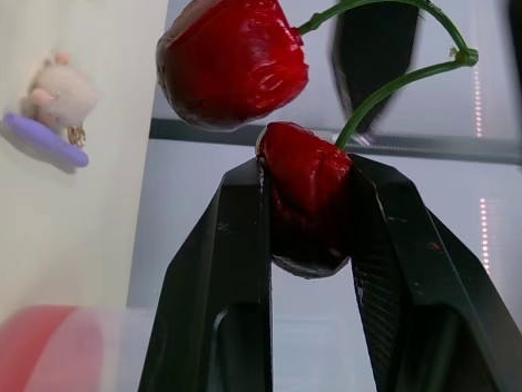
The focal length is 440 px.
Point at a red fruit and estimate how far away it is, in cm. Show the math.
Pixel: (232, 65)
Opposite edges: (167, 97), (286, 21)
Span in the image = sqrt((286 - 167)^2 + (97 - 21)^2) = 141 px
True span: about 2.9 cm
Distance = focal length * true span / span in the image = 440 * 2.9 / 141 = 9.0 cm
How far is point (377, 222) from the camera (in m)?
0.072
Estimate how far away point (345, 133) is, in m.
0.118
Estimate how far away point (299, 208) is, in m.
0.082
